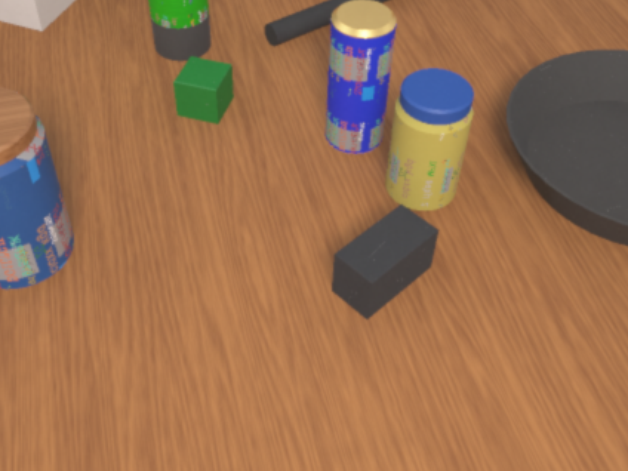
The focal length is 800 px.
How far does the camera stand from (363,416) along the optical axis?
1.808 feet

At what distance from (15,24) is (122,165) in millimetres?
267

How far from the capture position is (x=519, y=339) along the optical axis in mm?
597

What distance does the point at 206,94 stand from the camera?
2.369ft

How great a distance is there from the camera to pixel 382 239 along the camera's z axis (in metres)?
0.597

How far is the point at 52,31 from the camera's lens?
33.14 inches

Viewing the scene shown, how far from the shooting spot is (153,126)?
0.743 meters

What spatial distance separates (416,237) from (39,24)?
1.628 feet

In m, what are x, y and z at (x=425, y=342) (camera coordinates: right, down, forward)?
(0.082, 0.078, 0.593)

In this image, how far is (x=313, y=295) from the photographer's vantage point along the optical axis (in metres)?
0.618

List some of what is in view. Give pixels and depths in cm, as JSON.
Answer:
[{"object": "box", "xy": [384, 261], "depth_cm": 58.3}, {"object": "can", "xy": [359, 74], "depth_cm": 65.3}]

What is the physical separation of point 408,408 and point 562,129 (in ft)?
1.102

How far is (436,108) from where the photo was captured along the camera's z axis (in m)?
0.598

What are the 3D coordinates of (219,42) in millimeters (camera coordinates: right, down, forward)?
(-101, -206, 836)
